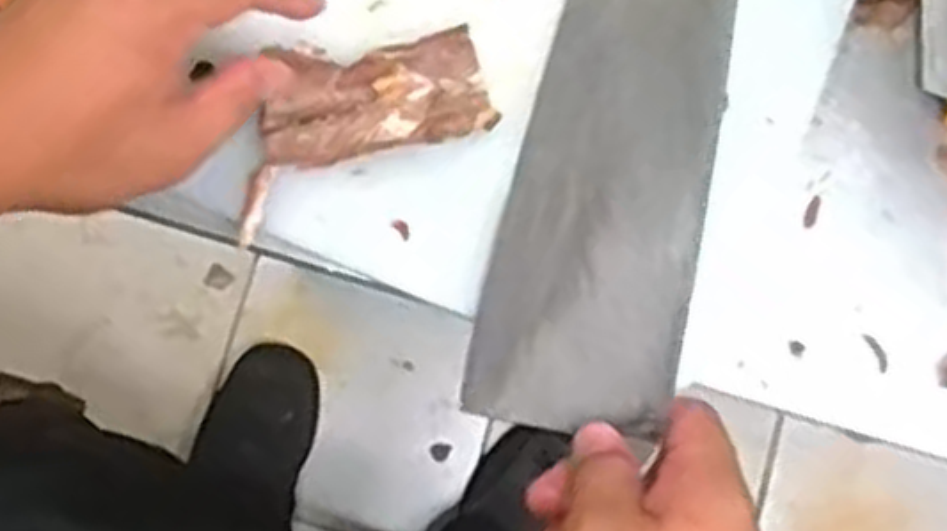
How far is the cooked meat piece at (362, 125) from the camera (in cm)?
57.1
